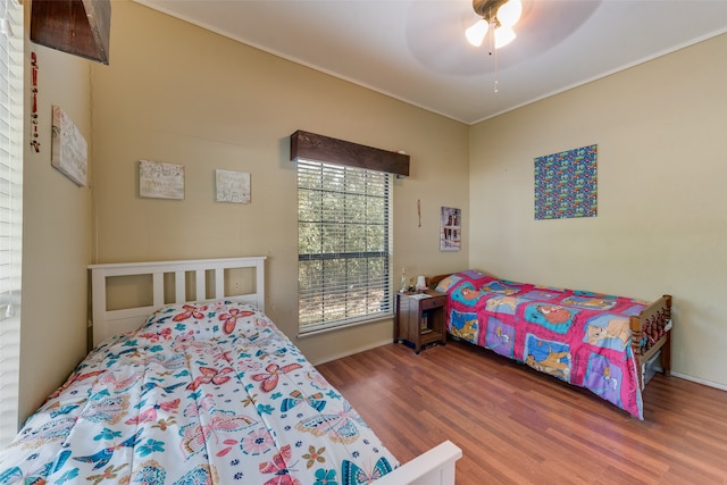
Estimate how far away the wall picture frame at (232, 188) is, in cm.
226.2
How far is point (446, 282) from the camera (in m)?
3.361
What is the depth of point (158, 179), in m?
1.997
